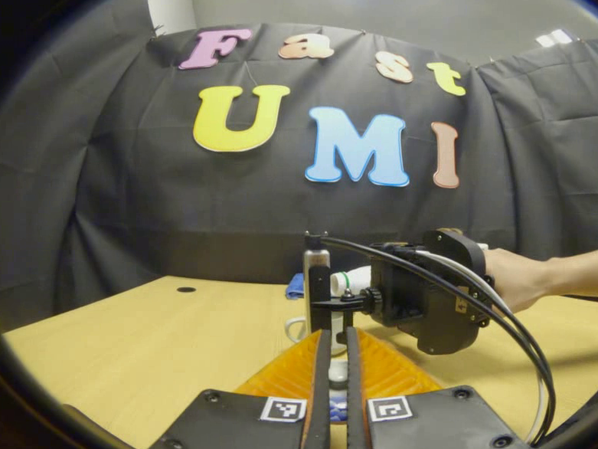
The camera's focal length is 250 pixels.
1. distance from pixel 303,98 to pixel 518,120? (in centimetres) Round it. Write numbers in words.
one hundred four centimetres
2. Please determine how far apart pixel 522,245 and pixel 236,200 are. (in centimetres) Round it. Write numbers in words.
one hundred fifteen centimetres
3. Between pixel 486,338 and pixel 159,112, how far is it? (in centimetres) Round it. Write numbers in words.
one hundred thirty-three centimetres
